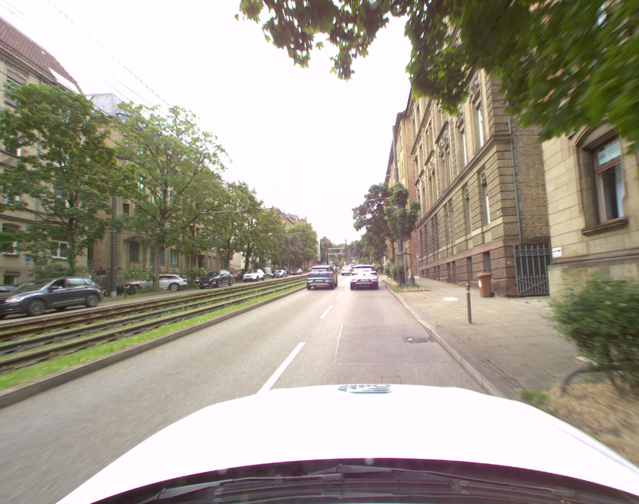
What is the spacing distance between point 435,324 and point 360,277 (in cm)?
1188

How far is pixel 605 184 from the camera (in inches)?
301

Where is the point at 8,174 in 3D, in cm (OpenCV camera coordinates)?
(-1646, -407, 1990)

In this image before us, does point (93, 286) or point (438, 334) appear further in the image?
point (93, 286)

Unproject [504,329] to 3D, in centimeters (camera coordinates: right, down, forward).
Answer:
(368, 153, 594)

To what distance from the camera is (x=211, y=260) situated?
51924mm

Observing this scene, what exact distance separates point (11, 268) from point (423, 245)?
29.5m

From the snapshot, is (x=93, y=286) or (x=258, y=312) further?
(x=93, y=286)

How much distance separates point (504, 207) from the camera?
36.9ft

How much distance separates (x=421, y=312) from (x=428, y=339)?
2831 mm

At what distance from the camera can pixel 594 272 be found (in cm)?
274

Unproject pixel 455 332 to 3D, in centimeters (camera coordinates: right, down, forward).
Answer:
(274, 159, 609)

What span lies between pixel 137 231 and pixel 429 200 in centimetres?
2561

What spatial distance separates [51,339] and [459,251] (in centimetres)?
1641

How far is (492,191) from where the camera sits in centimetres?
1279

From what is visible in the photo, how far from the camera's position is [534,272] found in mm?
10696

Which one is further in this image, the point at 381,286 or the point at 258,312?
the point at 381,286

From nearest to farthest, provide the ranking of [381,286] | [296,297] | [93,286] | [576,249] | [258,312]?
[576,249], [258,312], [296,297], [93,286], [381,286]

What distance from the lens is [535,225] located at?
1106cm

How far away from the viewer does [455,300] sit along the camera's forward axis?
1121 cm

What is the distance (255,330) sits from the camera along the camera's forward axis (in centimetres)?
807

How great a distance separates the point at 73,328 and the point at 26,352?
328 cm

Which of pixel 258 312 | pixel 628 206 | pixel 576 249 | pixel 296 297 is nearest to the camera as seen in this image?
pixel 628 206
